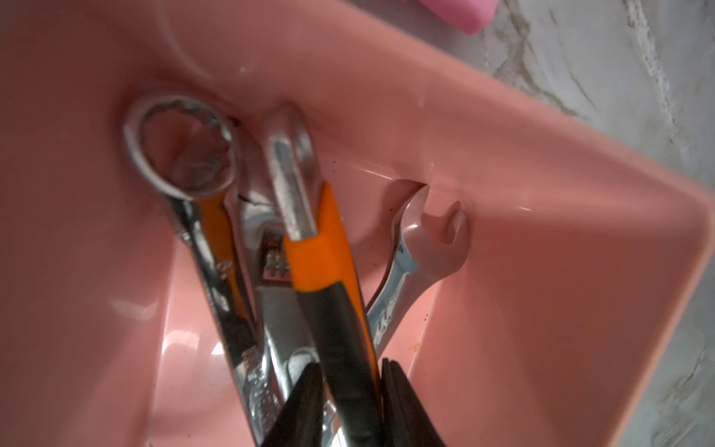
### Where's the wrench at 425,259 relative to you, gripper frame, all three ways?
Right 35 mm, up 22 mm, forward 41 mm.

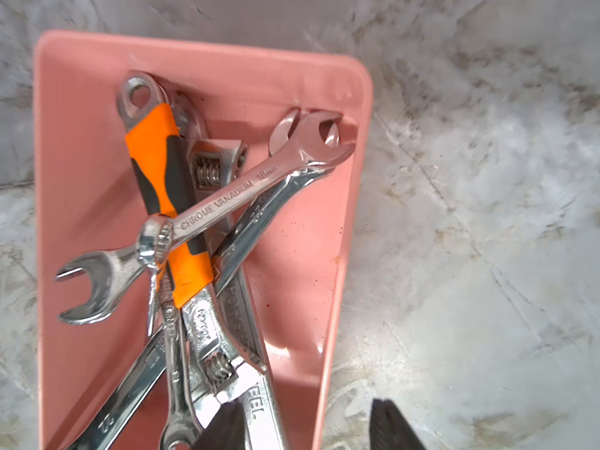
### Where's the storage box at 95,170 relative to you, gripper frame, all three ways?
Left 124 mm, up 27 mm, forward 123 mm.

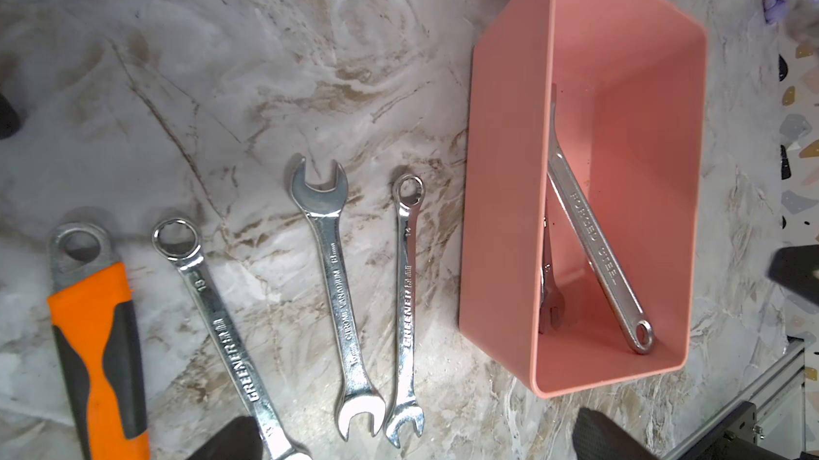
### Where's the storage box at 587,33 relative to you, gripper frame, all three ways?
Right 119 mm, up 108 mm, forward 207 mm.

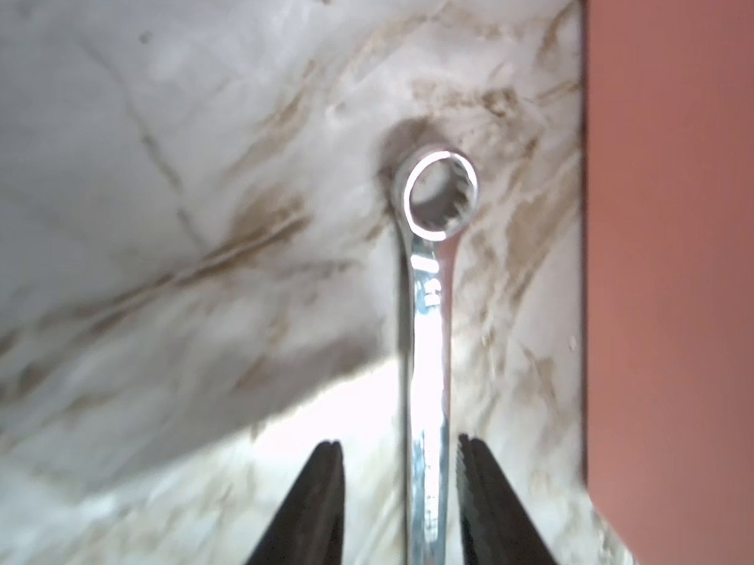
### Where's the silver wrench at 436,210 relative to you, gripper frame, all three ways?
Right 9 mm, up 42 mm, forward 38 mm.

